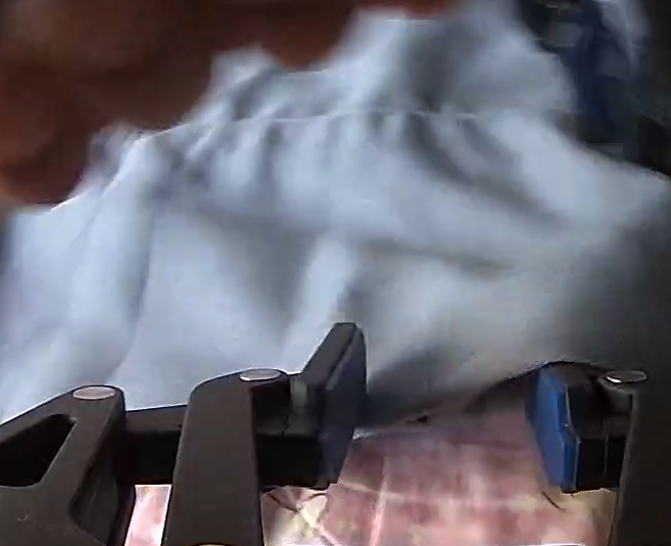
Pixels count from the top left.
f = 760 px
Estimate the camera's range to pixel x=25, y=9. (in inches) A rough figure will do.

Somewhere near 3 in.

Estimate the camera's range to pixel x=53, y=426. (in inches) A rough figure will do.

Somewhere near 4 in.

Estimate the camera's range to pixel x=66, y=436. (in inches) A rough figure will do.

Somewhere near 3 in.

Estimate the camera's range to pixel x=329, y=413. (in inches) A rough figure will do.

Somewhere near 4 in.

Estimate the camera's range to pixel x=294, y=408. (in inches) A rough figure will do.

Somewhere near 4 in.

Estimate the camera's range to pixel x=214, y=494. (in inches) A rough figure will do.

Somewhere near 3 in.

